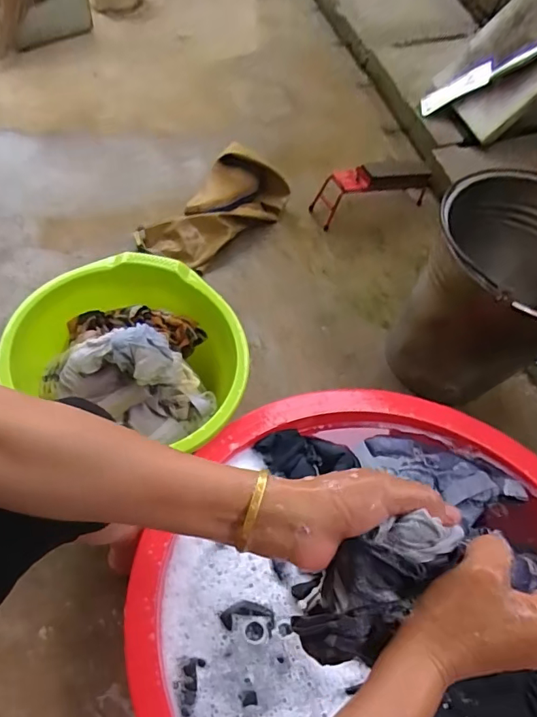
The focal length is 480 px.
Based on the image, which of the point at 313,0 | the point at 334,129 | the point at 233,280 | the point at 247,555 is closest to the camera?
the point at 247,555

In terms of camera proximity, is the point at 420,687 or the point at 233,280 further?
the point at 233,280

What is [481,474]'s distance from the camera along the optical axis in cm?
80.0

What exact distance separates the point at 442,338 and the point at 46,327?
72.2 centimetres

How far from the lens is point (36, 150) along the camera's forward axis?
55.69 inches

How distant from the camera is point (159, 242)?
47.37 inches

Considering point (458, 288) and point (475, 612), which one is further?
point (458, 288)

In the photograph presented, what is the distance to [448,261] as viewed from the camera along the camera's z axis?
0.907 m

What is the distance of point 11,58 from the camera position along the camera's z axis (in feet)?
5.380

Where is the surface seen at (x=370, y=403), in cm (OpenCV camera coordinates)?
(15.4, 8.6, 81.7)

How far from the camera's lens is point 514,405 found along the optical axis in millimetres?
1172

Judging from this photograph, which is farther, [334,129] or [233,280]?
[334,129]

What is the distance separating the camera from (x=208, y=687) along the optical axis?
535 mm

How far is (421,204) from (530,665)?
1.372 m

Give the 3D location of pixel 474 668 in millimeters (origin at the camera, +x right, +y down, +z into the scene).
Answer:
(128, 197, 291)

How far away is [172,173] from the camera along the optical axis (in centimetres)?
150.5

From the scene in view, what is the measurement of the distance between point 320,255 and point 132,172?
0.611 metres

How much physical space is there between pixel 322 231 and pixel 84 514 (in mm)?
1194

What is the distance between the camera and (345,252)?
1342mm

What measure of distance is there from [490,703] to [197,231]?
105.5 cm

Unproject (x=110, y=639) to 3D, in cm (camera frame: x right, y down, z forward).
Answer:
(-24.9, 44.5, 65.1)

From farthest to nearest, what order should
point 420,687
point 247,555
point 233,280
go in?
point 233,280, point 247,555, point 420,687

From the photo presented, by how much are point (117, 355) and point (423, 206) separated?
1086 millimetres
